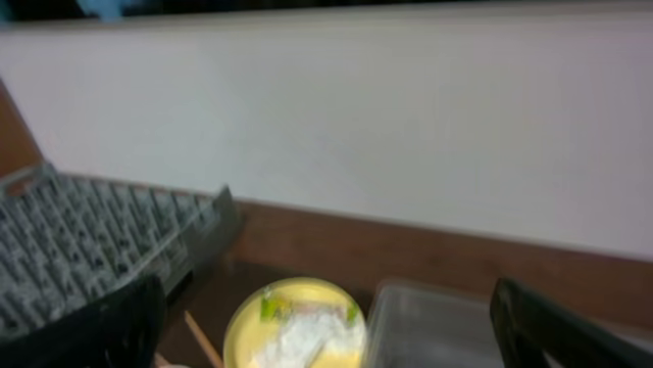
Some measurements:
In the gripper's own frame, the chopstick seen at (x=202, y=340)'s up/down displacement from the approach line is 31.3 cm down.
The left/right displacement of the chopstick seen at (x=202, y=340) relative to the tool tip is 16.7 cm to the left.
Seen from the camera, the chopstick seen at (x=202, y=340) lies at a depth of 45.1 cm.
